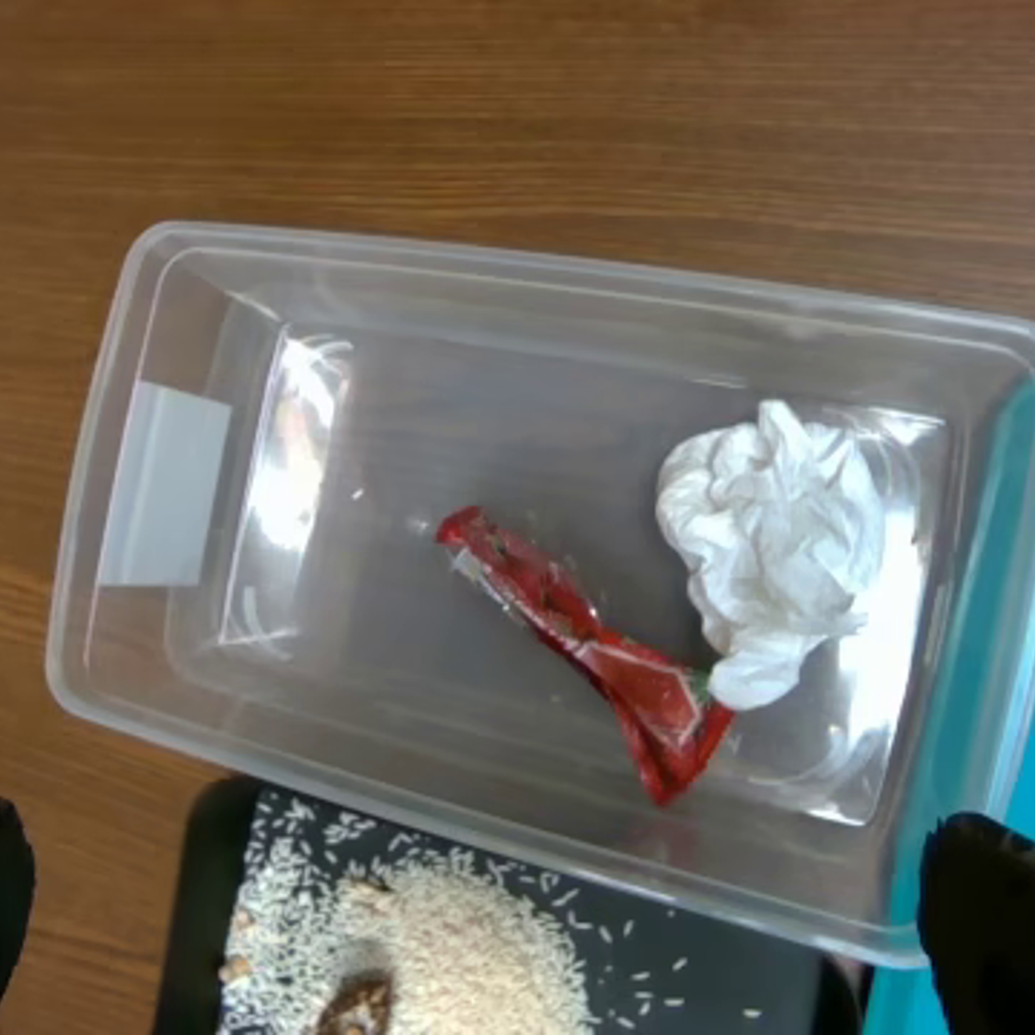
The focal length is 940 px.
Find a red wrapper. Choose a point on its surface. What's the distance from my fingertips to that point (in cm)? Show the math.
Where the fingertips would meet: at (471, 851), depth ~ 9.5 cm
Red wrapper: at (671, 720), depth ~ 35.6 cm
Ahead = object depth - fingertip depth = 35.6 - 9.5 = 26.1 cm
Right of the fingertips ~ 7.3 cm
Down from the fingertips ~ 4.2 cm
Straight-line distance = sqrt(ahead**2 + right**2 + down**2) = sqrt(26.1**2 + 7.3**2 + 4.2**2) = 27.4 cm
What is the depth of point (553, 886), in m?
0.389
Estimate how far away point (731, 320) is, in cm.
29.4
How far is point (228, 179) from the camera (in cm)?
46.1
